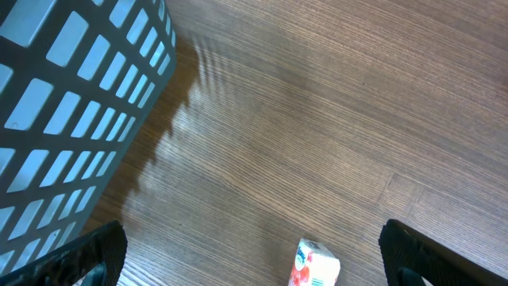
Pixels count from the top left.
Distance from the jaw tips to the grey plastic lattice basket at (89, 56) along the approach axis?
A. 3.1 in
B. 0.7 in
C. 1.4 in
A

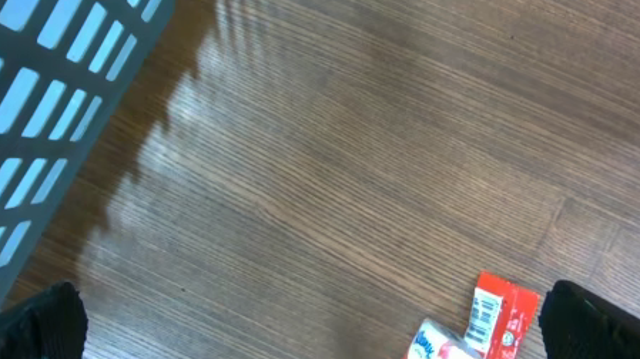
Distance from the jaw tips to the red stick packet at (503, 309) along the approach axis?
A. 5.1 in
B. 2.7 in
A

